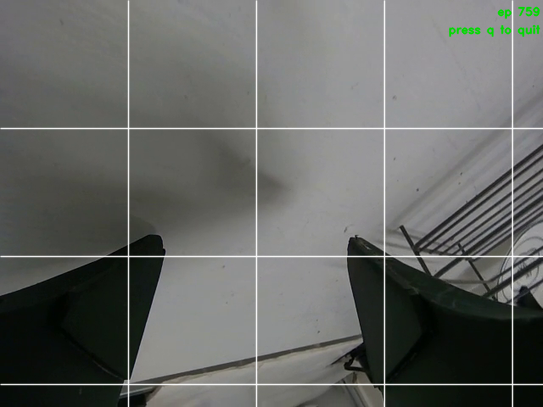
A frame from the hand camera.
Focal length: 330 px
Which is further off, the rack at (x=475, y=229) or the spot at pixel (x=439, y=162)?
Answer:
the rack at (x=475, y=229)
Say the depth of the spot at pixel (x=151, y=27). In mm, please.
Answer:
approximately 89 millimetres
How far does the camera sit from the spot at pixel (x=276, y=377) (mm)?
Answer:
approximately 505 millimetres
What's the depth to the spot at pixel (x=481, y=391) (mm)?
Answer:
approximately 61 millimetres
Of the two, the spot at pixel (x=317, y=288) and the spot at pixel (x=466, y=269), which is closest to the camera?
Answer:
the spot at pixel (x=317, y=288)
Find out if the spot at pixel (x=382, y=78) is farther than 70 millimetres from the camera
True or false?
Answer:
true
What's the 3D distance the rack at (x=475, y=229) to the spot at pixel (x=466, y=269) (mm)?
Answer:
approximately 187 millimetres
